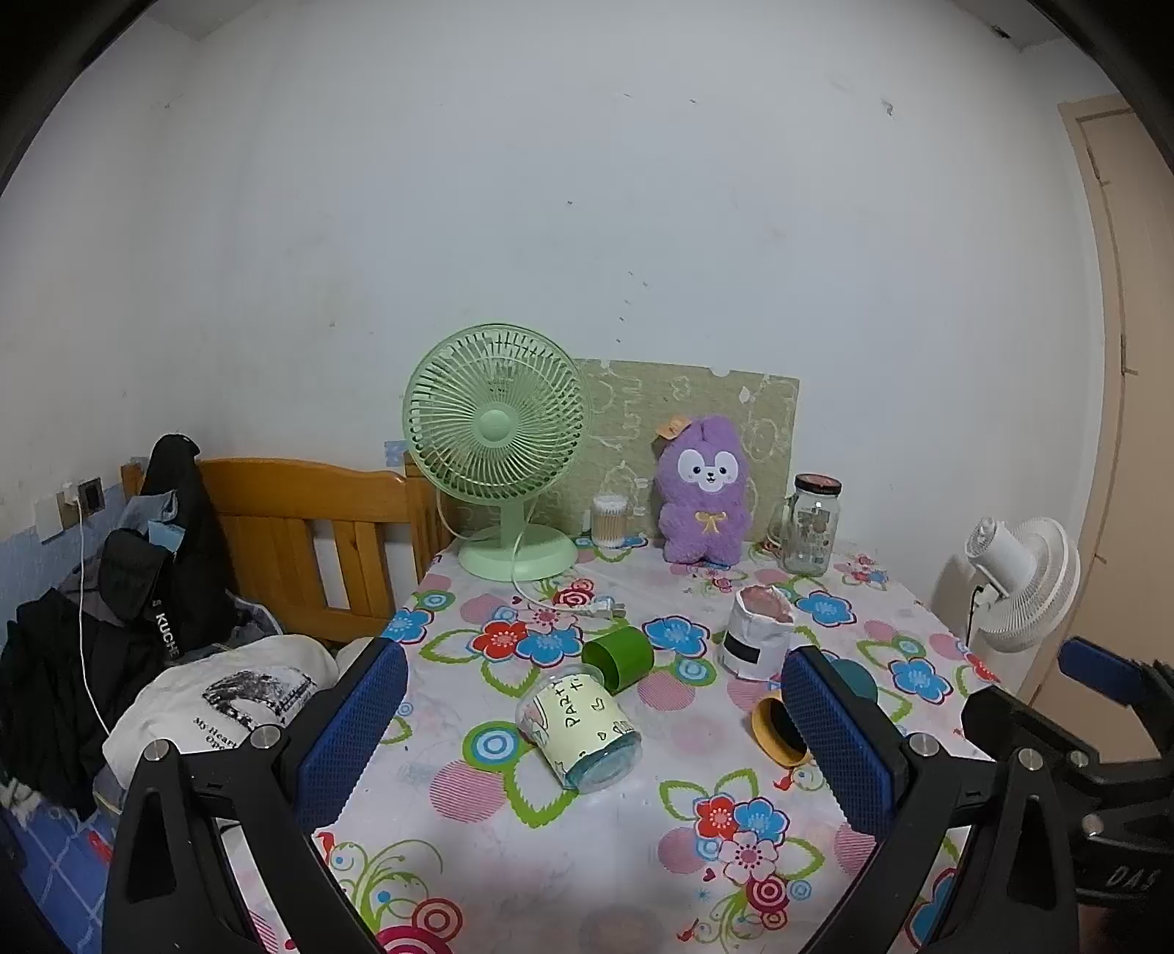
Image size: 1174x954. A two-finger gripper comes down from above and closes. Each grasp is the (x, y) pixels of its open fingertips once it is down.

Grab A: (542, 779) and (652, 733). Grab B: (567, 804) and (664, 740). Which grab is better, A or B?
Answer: A

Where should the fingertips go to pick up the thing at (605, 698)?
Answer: [[528, 753], [628, 711]]

